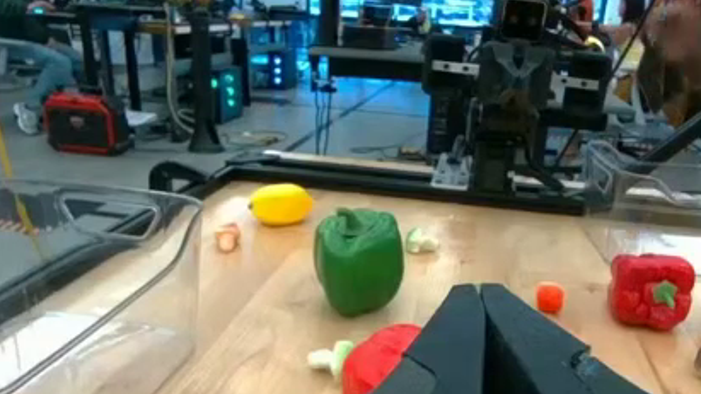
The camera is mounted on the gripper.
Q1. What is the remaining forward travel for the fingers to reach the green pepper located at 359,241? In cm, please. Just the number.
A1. 31.1

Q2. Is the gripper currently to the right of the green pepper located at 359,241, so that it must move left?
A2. Yes.

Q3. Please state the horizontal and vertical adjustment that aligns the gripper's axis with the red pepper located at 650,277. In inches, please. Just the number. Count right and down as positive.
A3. (7.1, 5.8)

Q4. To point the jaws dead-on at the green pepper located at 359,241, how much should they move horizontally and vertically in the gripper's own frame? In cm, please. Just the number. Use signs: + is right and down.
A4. (-6.4, 10.8)

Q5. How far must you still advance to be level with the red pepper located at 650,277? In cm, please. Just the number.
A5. 32.9

